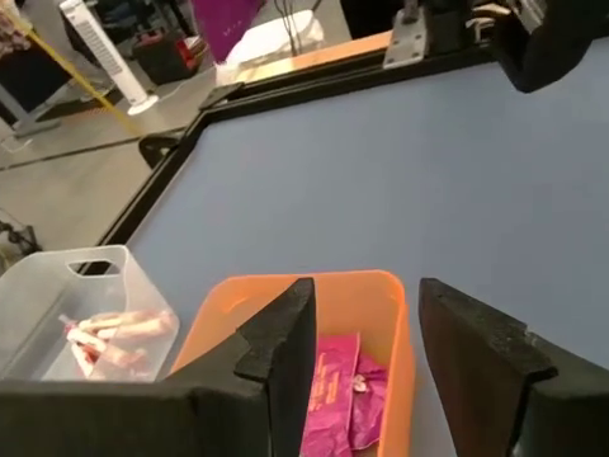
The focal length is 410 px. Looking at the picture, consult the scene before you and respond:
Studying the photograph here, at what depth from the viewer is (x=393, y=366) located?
18.2 centimetres

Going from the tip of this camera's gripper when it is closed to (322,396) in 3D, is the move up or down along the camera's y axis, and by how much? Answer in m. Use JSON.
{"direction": "down", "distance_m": 0.080}

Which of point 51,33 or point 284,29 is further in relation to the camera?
point 51,33

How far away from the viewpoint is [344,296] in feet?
0.794

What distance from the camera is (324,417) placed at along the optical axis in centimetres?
23.5

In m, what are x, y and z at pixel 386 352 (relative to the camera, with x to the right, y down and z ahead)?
(0.051, 0.076, 0.249)

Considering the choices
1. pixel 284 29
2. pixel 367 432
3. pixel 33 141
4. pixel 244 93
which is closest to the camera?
pixel 367 432

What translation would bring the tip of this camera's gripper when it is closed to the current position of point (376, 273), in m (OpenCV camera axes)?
(0.022, 0.004, 0.113)

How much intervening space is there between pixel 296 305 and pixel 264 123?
20.41 inches

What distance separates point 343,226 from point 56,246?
8.901ft

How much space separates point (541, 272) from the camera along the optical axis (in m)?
0.255

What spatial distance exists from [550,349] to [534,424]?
1.4cm

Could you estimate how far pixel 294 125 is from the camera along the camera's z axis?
21.14 inches

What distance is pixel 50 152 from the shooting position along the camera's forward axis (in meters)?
4.076

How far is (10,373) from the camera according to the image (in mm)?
366

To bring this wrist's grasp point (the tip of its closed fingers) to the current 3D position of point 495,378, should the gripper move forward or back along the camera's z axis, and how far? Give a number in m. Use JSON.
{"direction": "back", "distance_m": 0.043}

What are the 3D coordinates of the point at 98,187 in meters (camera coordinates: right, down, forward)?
(-1.453, -0.291, 3.005)

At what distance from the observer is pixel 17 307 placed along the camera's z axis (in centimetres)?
36.8

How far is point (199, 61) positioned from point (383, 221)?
4493 mm

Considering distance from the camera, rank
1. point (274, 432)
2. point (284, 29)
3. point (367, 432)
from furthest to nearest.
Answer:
point (284, 29) → point (367, 432) → point (274, 432)

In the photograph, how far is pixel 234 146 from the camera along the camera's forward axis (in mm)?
564

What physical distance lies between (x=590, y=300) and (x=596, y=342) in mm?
28

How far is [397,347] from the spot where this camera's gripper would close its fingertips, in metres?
0.091

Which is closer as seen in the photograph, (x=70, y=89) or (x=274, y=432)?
(x=274, y=432)

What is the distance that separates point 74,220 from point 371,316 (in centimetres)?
295.9

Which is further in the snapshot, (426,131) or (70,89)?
(70,89)

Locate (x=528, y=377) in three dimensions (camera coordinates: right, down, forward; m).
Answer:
(0.032, 0.022, 0.057)
